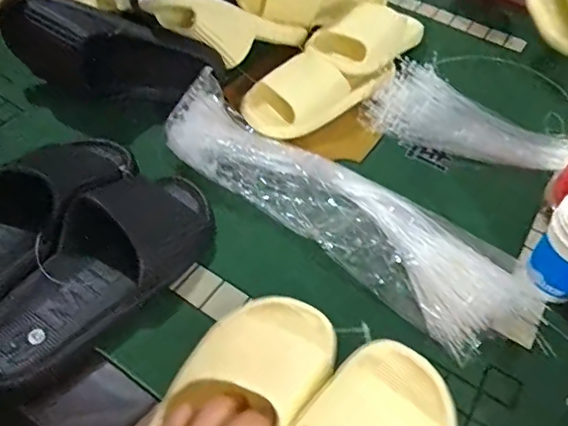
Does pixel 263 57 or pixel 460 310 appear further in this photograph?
pixel 263 57

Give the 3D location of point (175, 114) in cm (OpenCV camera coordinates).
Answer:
(-12.5, -11.4, 58.5)

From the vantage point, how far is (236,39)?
0.66m

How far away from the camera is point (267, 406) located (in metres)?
0.37

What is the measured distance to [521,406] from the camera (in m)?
0.46

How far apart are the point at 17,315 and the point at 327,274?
0.29 metres

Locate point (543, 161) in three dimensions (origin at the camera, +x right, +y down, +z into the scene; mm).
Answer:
(334, -66, 676)

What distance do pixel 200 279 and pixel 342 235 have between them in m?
0.15

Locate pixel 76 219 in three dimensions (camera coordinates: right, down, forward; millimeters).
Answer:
(-199, 6, 481)

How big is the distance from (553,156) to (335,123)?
0.29m

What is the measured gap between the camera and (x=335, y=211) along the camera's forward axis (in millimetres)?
542

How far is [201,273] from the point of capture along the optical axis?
0.50 m

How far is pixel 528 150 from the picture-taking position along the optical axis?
2.234 ft

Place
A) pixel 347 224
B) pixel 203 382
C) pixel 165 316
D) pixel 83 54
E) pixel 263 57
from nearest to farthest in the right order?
pixel 203 382
pixel 165 316
pixel 347 224
pixel 83 54
pixel 263 57

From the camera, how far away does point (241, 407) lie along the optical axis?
1.203 ft

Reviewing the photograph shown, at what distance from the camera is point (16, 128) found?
65.5 centimetres

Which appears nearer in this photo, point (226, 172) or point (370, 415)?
point (370, 415)

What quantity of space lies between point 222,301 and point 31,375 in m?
0.17

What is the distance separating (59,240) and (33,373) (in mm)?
127

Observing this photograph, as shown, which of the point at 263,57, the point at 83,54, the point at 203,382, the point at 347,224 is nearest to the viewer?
the point at 203,382

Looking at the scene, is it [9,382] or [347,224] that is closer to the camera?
[9,382]

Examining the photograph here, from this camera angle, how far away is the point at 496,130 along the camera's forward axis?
691 mm

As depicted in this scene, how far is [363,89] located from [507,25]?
0.38 meters
